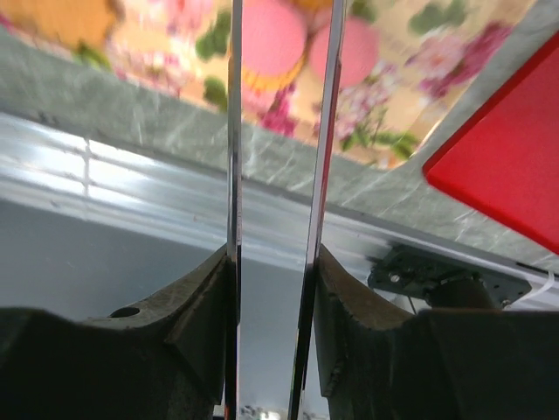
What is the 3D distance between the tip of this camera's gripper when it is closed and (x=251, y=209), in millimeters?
177

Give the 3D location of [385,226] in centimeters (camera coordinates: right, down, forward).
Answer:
(10.0, 1.8, 34.7)

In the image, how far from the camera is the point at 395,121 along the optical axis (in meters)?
0.265

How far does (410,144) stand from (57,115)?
10.69 inches

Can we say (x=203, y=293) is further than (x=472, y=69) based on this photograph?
No

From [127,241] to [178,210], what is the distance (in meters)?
0.071

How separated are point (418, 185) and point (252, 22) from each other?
0.198 meters

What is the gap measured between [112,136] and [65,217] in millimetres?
108

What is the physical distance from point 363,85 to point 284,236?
0.166 metres

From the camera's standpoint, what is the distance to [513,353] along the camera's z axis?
0.031 metres

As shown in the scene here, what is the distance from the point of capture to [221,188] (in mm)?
306

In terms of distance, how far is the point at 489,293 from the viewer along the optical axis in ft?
1.355

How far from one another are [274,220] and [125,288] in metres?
0.198

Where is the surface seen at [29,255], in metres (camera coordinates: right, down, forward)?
(-0.264, 0.049, 0.349)

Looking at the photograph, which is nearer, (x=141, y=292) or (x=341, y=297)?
(x=341, y=297)

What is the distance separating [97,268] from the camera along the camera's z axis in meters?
0.366

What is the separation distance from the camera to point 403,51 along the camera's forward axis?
229 millimetres

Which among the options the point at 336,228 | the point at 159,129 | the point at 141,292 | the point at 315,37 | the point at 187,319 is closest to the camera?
the point at 187,319

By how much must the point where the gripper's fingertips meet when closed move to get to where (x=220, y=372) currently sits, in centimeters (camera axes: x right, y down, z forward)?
(-1.6, 3.4, -4.0)

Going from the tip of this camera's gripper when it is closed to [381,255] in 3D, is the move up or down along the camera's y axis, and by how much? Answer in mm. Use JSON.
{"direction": "down", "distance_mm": 33}

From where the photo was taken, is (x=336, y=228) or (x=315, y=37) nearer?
(x=315, y=37)

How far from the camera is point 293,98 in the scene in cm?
25.0

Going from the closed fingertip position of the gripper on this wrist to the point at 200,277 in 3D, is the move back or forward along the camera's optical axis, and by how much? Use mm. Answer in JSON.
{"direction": "back", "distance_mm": 47}

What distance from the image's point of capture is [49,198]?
0.997 feet

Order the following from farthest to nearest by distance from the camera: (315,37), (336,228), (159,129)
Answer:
1. (336,228)
2. (159,129)
3. (315,37)

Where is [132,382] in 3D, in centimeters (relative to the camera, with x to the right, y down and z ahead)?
(-2.5, 2.9, 5.6)

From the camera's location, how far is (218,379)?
0.106 meters
